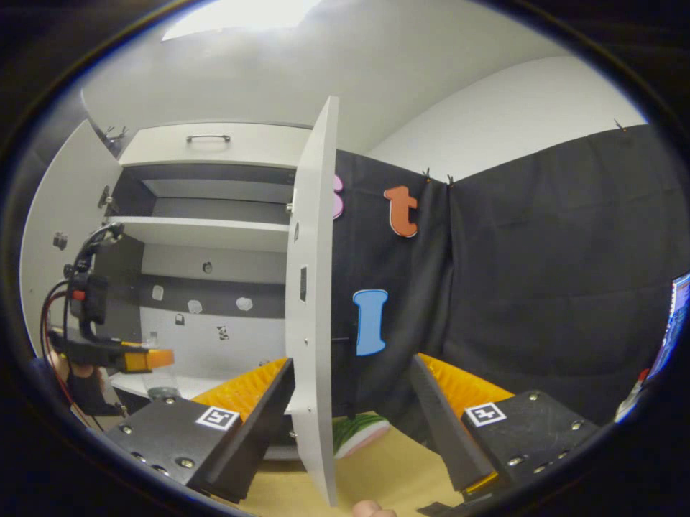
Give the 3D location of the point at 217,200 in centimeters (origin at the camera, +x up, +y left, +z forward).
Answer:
(21.3, 41.1, 64.2)

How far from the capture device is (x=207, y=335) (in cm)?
58.5

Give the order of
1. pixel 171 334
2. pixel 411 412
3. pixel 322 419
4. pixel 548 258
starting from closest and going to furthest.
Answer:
pixel 322 419 → pixel 171 334 → pixel 548 258 → pixel 411 412

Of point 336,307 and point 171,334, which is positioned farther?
point 336,307

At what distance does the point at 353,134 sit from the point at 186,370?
9.554 feet

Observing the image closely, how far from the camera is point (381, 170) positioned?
3.375 ft

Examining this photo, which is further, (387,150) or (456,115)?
(387,150)

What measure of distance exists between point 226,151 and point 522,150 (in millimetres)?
1463

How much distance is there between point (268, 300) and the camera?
26.85 inches

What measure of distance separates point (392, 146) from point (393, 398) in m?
2.522

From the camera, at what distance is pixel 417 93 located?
162.4 cm

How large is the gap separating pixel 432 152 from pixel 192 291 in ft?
6.298

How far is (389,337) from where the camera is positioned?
2.860 ft

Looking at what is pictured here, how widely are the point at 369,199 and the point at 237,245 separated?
598 millimetres

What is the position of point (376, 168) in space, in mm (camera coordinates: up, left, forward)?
(492, -151, 1022)

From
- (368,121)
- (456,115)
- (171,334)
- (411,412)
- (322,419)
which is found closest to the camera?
(322,419)

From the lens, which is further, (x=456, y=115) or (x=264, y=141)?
(x=456, y=115)

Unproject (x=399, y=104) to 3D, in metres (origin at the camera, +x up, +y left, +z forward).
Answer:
(1.813, -0.553, 1.836)

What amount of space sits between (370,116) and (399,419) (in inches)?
115.26

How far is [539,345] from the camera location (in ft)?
1.850

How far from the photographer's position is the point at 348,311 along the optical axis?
81.9cm

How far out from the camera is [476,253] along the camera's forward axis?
932 mm

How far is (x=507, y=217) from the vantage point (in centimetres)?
82.9
